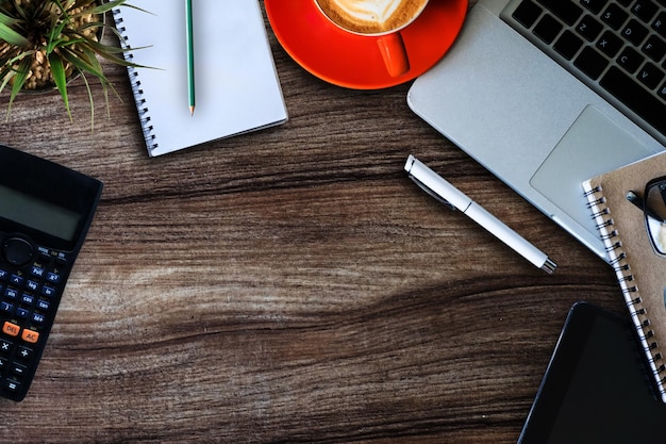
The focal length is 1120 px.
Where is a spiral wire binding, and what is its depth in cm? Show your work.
Pixel: (136, 85)
Edges: (115, 10), (152, 149)
Apparent span = sqrt((152 - 115)^2 + (149 - 10)^2) = 144 px
Real span ≈ 11.1 cm
Distance from the camera = focal length * real span / apparent span = 1120 * 11.1 / 144 = 86.3 cm
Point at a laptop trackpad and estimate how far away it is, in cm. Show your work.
Pixel: (584, 161)
Edges: (549, 199), (616, 124)
Apparent span = sqrt((616 - 549)^2 + (199 - 124)^2) = 101 px
Real span ≈ 7.9 cm
Distance from the camera = focal length * real span / apparent span = 1120 * 7.9 / 101 = 87.6 cm
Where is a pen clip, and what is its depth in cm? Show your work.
Pixel: (432, 193)
Edges: (410, 176), (456, 209)
Apparent span = sqrt((456 - 410)^2 + (209 - 176)^2) = 57 px
Real span ≈ 4.5 cm
Distance from the camera = focal length * real span / apparent span = 1120 * 4.5 / 57 = 88.4 cm
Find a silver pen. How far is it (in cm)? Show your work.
Pixel: (475, 212)
Edges: (406, 163), (554, 269)
Apparent span = sqrt((554 - 406)^2 + (269 - 163)^2) = 182 px
Real span ≈ 14.0 cm
Distance from the camera = focal length * real span / apparent span = 1120 * 14.0 / 182 = 86.2 cm
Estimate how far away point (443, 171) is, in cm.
87.3
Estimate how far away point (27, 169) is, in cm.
84.7
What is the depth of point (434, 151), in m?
0.874
